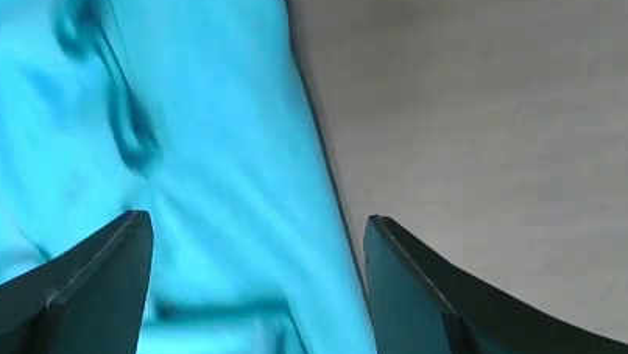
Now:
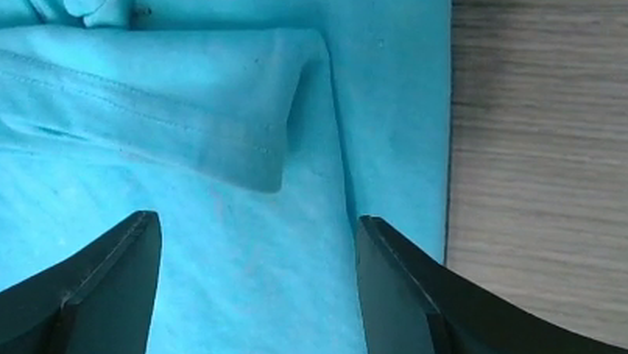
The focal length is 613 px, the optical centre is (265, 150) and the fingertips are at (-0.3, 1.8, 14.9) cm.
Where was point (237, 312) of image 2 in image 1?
out of view
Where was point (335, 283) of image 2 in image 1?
out of view
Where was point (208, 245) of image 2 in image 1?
out of view
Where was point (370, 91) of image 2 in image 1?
[325, 343]
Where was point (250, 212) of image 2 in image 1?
out of view
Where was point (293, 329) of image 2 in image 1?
out of view
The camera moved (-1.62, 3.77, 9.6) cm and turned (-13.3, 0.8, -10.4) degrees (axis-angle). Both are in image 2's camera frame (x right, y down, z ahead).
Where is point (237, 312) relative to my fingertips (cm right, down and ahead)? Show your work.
Match in image 1: out of view, so can't triangulate
Estimated depth ≈ 20.7 cm
Right of the camera = (x − centre x) × depth ÷ focal length = (237 − 265) × 20.7 ÷ 613 = -0.9 cm
Down from the camera = (y − centre y) × depth ÷ focal length = (312 − 150) × 20.7 ÷ 613 = 5.5 cm
Offset = (right, down, depth) − fingertips = (-0.9, 5.5, 20.7) − (-0.3, 1.8, 14.9) = (-0.6, 3.7, 5.8) cm
Between the fingers? no
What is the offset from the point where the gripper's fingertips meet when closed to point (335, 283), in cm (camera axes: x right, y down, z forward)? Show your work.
Match in image 1: out of view, so can't triangulate
Estimated depth ≈ 18.3 cm
Right of the camera = (x − centre x) × depth ÷ focal length = (335 − 265) × 18.3 ÷ 613 = 2.1 cm
Down from the camera = (y − centre y) × depth ÷ focal length = (283 − 150) × 18.3 ÷ 613 = 4.0 cm
Offset = (right, down, depth) − fingertips = (2.1, 4.0, 18.3) − (-0.3, 1.8, 14.9) = (2.4, 2.2, 3.4) cm
Between the fingers? no
